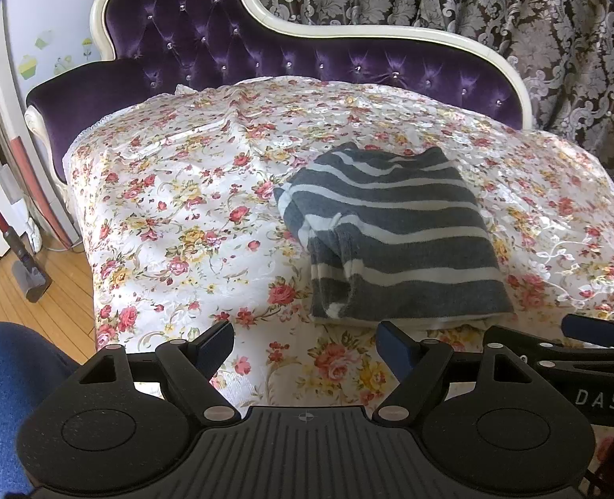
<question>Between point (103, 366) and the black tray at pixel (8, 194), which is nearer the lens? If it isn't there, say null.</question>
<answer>null</answer>
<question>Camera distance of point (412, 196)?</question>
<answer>approximately 25.3 cm</answer>
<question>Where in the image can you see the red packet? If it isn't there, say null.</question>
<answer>null</answer>
